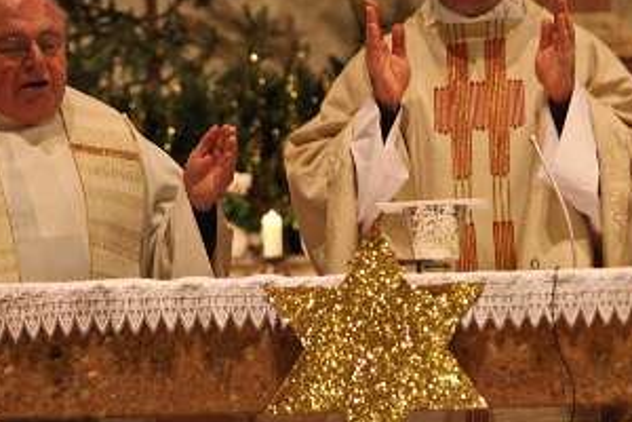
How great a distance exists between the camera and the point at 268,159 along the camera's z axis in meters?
17.0

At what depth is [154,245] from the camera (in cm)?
979

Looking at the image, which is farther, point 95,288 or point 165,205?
point 165,205

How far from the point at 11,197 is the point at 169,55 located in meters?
8.46

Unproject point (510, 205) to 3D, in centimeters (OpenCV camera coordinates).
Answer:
(43, -1, 958)

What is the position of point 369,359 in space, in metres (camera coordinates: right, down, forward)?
(0.09, 0.26, 7.58)

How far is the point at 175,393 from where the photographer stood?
771cm

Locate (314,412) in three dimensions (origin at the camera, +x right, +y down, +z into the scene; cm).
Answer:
(0, 35, 760)

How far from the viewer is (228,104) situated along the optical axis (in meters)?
17.0

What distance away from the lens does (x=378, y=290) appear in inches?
299

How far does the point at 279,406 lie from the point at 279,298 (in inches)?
7.6

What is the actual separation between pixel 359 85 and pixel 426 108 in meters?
0.17

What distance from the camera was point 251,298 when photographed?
768 cm

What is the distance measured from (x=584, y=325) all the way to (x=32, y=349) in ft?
3.30

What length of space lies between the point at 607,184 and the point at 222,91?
26.3ft

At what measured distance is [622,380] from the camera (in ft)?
24.7

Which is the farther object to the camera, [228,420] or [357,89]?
[357,89]

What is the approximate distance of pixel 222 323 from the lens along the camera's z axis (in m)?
7.66

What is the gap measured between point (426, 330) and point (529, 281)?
201 millimetres

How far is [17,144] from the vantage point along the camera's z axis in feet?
32.1

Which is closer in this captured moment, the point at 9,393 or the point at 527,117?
the point at 9,393
